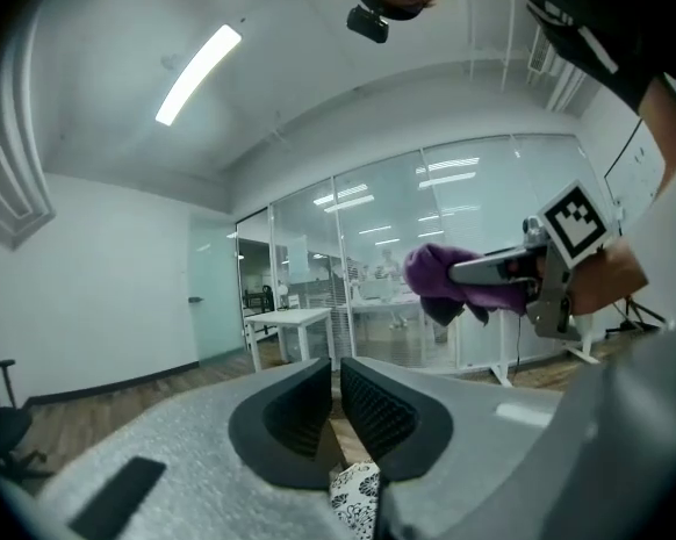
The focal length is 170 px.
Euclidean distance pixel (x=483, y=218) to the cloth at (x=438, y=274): 1.77 m.
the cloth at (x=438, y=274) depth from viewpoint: 0.20 m.
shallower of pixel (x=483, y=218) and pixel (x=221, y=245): Pixel (x=483, y=218).
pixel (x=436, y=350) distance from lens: 1.56 m.
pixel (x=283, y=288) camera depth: 2.28 m.
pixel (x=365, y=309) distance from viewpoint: 1.86 m.
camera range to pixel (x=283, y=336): 2.25 m.
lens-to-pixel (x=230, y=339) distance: 2.25 m.
